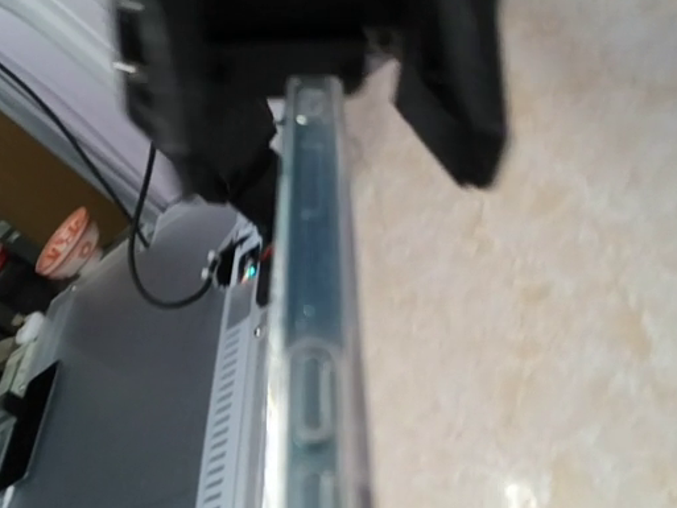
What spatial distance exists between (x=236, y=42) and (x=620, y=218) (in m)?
0.269

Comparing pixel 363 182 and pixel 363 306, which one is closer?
pixel 363 306

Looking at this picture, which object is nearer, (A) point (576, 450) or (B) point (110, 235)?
(A) point (576, 450)

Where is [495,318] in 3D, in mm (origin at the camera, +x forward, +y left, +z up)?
(388, -92, -38)

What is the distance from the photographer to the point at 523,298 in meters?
0.383

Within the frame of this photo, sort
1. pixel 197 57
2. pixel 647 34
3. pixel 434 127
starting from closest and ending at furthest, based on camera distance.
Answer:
pixel 197 57
pixel 434 127
pixel 647 34

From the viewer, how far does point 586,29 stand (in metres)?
0.503

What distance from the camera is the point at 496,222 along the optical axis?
1.441ft

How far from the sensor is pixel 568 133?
444mm

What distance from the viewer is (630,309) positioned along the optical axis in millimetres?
330

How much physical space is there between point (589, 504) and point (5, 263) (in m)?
0.890

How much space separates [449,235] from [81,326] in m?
0.549

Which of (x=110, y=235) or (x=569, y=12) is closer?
(x=569, y=12)

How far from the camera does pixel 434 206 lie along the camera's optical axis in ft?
1.622

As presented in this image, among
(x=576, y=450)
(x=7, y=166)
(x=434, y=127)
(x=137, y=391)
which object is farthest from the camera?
(x=7, y=166)

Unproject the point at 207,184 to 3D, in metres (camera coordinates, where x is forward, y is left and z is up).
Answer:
(0.124, 0.024, 0.013)

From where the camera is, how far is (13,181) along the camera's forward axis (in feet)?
5.136

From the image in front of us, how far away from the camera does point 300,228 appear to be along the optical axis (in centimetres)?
9.1

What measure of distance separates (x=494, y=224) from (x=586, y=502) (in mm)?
203

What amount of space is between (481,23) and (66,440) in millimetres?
651

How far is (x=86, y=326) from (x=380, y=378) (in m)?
0.513

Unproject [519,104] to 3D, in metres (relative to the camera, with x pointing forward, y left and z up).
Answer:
(0.502, -0.138, 0.114)

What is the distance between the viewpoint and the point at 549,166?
1.431ft
